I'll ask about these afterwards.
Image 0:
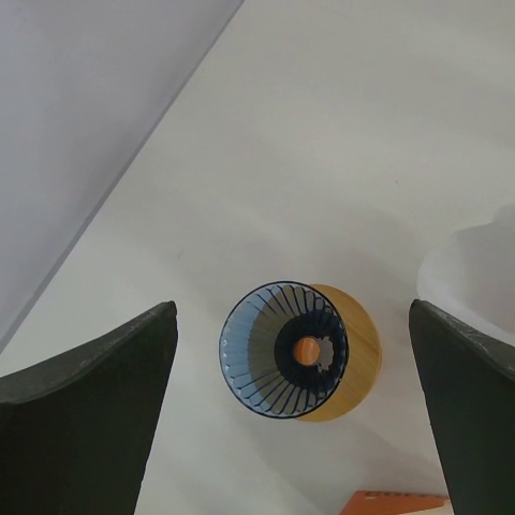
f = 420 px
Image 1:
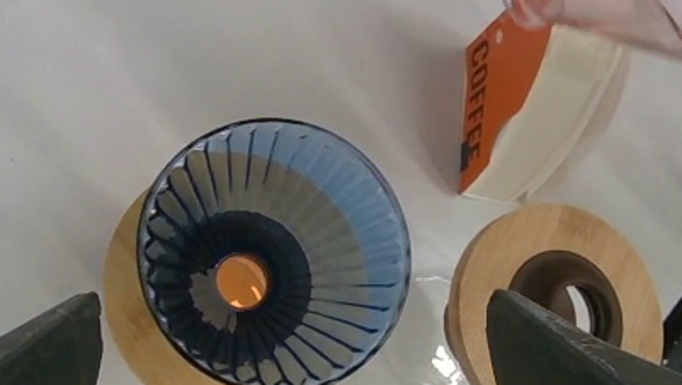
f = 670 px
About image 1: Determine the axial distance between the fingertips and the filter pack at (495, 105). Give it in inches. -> 11.3 in.
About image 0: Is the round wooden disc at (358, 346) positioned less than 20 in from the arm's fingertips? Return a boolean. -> True
